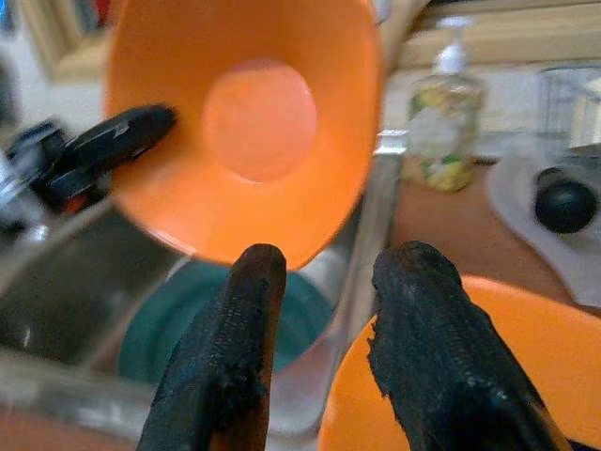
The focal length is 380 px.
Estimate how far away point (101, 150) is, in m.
0.268
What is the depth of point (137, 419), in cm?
23.0
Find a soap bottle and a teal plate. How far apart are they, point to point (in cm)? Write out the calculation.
Soap bottle: at (447, 99), depth ≈ 41.0 cm
Teal plate: at (163, 318), depth ≈ 45.9 cm
Difference in the image plane ≈ 41.4 cm
Depth difference = 45.9 − 41.0 = 4.9 cm
Total distance = √(difference in the image plane² + depth difference²) = √(41.4² + 4.9²) = 41.7 cm
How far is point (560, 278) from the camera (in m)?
0.302
